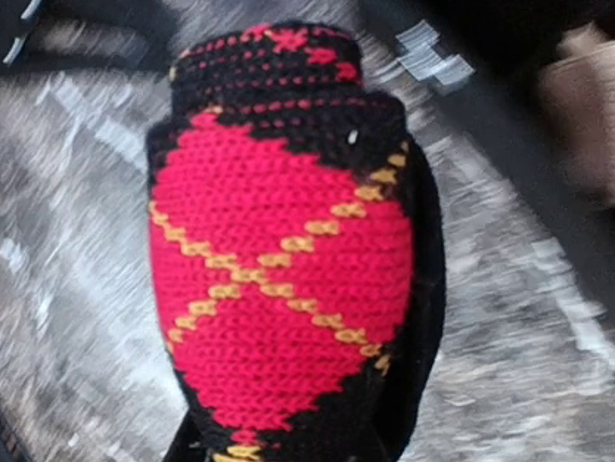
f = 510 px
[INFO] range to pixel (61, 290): 0.302 m
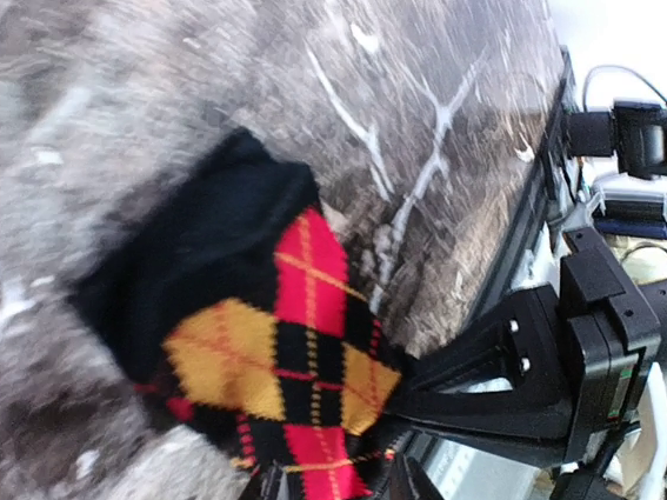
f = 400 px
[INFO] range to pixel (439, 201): 0.207 m
